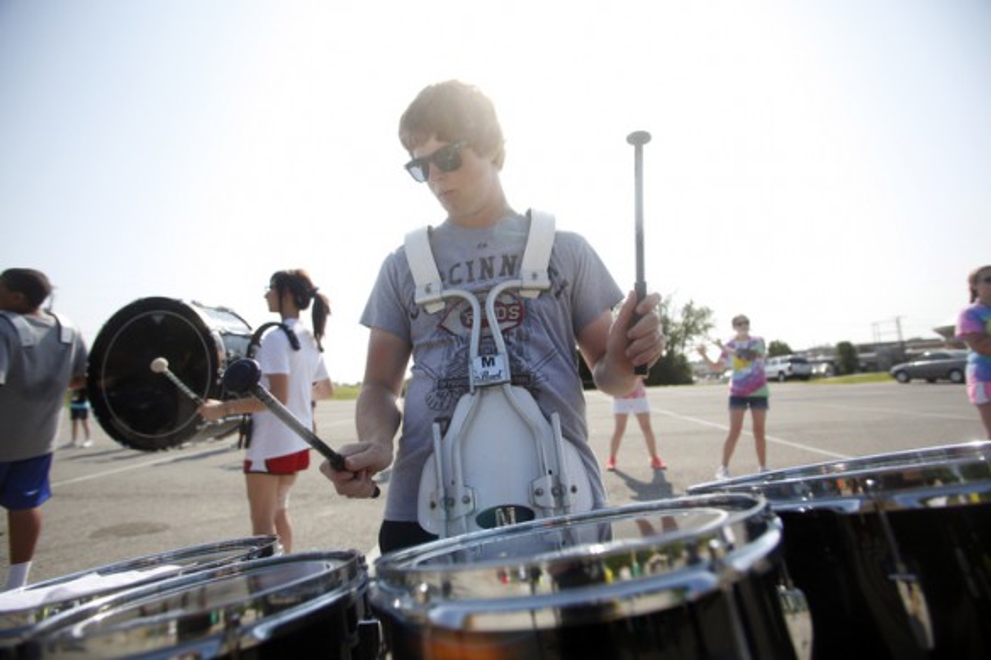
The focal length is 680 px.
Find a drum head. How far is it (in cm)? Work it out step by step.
Pixel: (577, 564)
Edge pixels: (374, 598), (778, 530)
Span in pixels = sqrt((778 - 374)**2 + (598 - 530)**2) = 410 px
Physical span ~ 36.4 cm
Depth = focal length * physical span / span in pixels = 680 * 36.4 / 410 = 60.4 cm
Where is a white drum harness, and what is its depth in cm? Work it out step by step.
Pixel: (494, 418)
Edge pixels: (504, 523), (528, 214)
Span in pixels = sqrt((528 - 504)**2 + (523 - 214)**2) = 310 px
Physical span ~ 46.4 cm
Depth = focal length * physical span / span in pixels = 680 * 46.4 / 310 = 101.8 cm
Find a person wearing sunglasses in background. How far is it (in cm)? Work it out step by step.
Pixel: (443, 338)
Edge pixels: (430, 538), (491, 104)
Span in pixels = sqrt((491 - 430)**2 + (538 - 104)**2) = 438 px
Physical span ~ 75.4 cm
Depth = focal length * physical span / span in pixels = 680 * 75.4 / 438 = 117.1 cm
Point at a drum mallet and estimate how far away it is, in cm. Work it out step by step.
Pixel: (638, 211)
Edge pixels: (638, 131), (640, 374)
Span in pixels = sqrt((640 - 638)**2 + (374 - 131)**2) = 243 px
Physical span ~ 35.8 cm
Depth = focal length * physical span / span in pixels = 680 * 35.8 / 243 = 100.2 cm
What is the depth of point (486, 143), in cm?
118.9
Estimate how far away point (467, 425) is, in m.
1.031
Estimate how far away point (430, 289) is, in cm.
113.1
